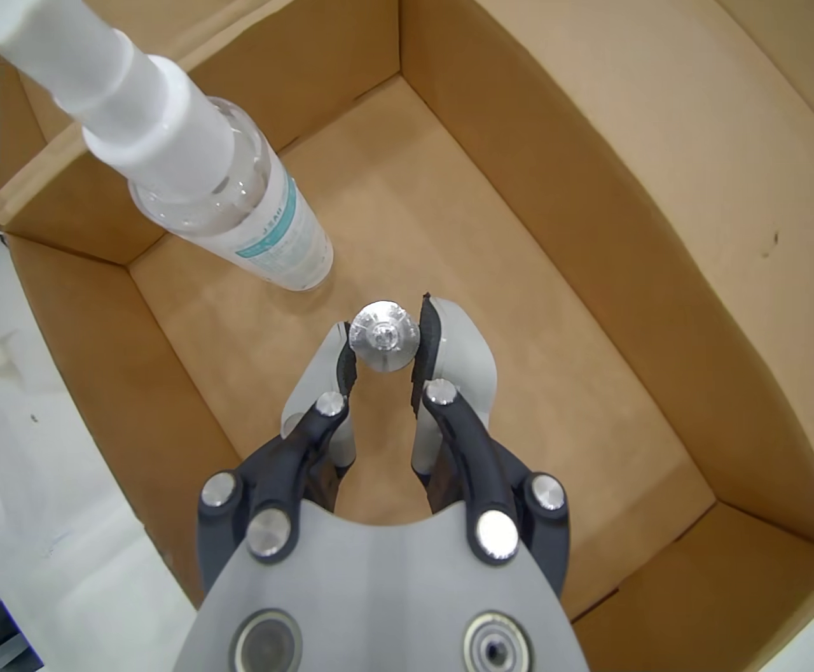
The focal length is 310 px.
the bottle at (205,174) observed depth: 0.071 m
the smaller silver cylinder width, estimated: 0.026 m
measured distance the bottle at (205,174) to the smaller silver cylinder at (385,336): 0.070 m
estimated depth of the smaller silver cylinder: 0.109 m
